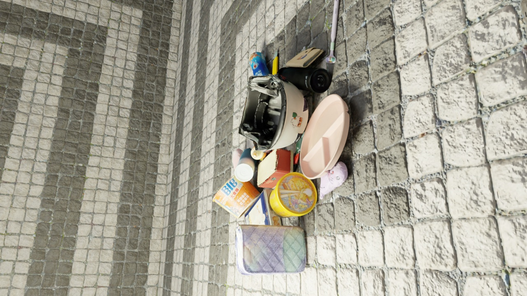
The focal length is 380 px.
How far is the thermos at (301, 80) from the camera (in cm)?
114.5
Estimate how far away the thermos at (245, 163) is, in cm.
134.2
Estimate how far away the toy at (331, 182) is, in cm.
94.5
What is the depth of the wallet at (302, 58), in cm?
113.5
